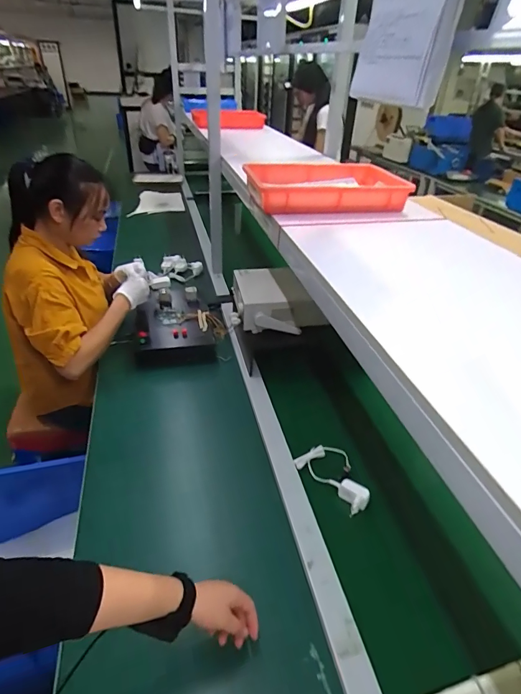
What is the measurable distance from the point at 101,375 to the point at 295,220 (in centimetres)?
66.7

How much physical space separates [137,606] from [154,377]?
68.1 centimetres

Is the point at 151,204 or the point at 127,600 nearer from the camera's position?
the point at 127,600

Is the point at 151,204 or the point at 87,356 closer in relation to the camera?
the point at 87,356

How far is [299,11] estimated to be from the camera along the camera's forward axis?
2.093 m

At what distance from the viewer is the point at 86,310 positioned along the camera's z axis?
44.37 inches

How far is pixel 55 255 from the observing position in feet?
3.441

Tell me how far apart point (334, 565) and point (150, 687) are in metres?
0.365

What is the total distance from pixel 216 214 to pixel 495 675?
1.474 meters

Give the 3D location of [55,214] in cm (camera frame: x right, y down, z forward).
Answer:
(-51.8, -33.7, 100.8)

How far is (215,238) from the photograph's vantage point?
5.217 feet

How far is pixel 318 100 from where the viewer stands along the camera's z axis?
2.444 metres

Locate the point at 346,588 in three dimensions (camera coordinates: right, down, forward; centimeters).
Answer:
(16.1, 45.0, 76.6)

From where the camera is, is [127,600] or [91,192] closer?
[127,600]

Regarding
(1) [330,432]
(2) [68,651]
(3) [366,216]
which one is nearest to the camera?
(2) [68,651]

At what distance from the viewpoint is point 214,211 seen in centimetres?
154.8

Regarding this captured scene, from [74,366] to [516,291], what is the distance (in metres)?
0.984

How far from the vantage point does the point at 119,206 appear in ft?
7.501

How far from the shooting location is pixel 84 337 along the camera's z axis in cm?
103.4

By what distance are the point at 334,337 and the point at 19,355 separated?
0.839m

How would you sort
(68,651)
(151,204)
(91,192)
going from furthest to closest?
(151,204)
(91,192)
(68,651)

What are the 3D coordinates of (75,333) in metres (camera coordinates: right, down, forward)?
(-0.470, -0.037, 1.024)

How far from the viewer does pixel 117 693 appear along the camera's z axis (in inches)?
23.91
